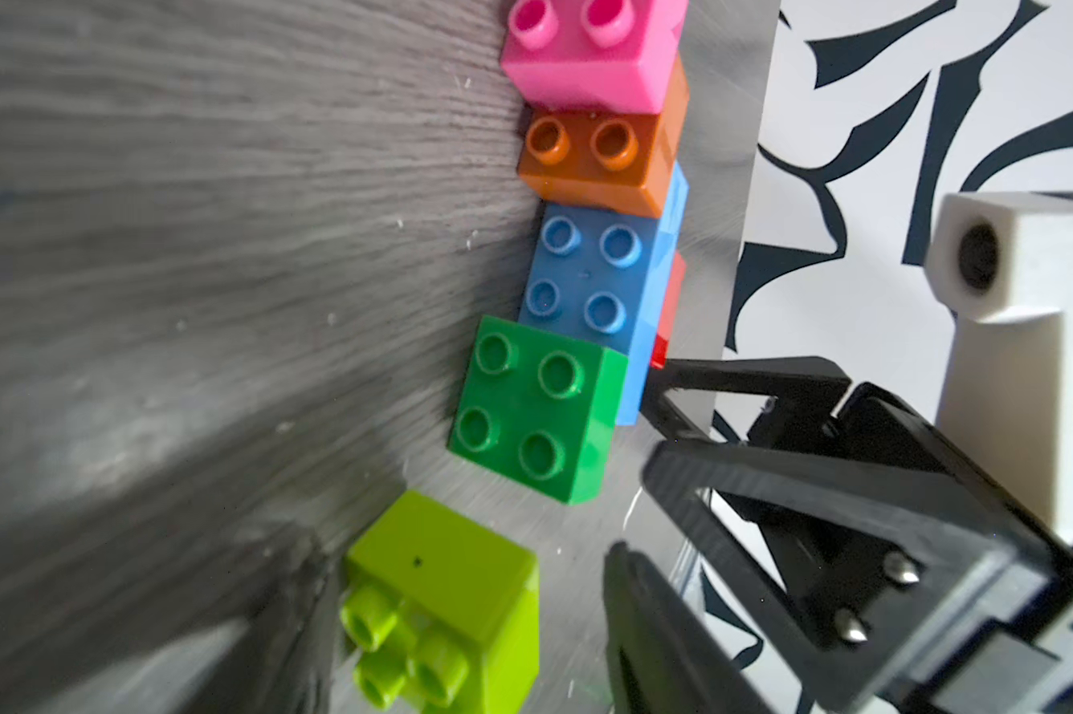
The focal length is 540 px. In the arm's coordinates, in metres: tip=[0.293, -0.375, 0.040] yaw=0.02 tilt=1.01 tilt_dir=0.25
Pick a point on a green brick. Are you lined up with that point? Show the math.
Green brick: at (529, 411)
Going straight down, the gripper lands at: (464, 586)
Offset right in the picture ≈ 0.028 m
Offset up in the picture ≈ 0.018 m
Picture right, in the arm's axes = (cos(yaw), sin(yaw)) = (cos(0.02), sin(0.02)) = (1.000, 0.020)
Picture up, in the arm's axes = (-sin(yaw), cos(yaw)) = (-0.020, 1.000)
Move = offset right * picture right + offset up * picture up = 0.028 * (1.000, 0.020) + 0.018 * (-0.020, 1.000) = (0.028, 0.019) m
Goal = tip + move = (0.293, -0.375) + (0.028, 0.019) = (0.321, -0.356) m
Distance to move = sqrt(0.028^2 + 0.019^2) = 0.034 m
Lined up (within 0.02 m)? 0.034 >= 0.02, so no
